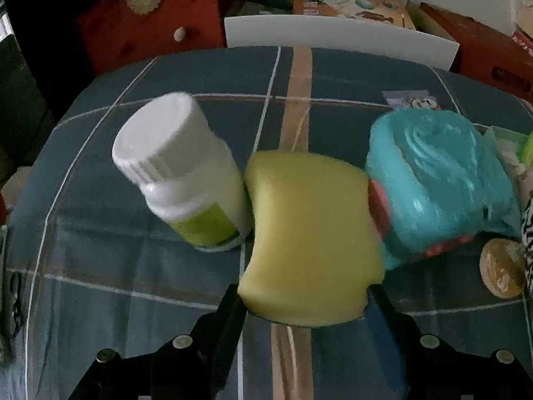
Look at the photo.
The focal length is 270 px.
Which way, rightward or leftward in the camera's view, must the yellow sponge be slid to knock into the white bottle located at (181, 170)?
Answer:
leftward
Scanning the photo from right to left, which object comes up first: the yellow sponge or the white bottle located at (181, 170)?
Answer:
the yellow sponge
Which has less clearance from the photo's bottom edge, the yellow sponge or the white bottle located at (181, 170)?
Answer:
the yellow sponge
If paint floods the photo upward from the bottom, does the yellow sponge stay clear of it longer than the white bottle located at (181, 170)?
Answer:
no
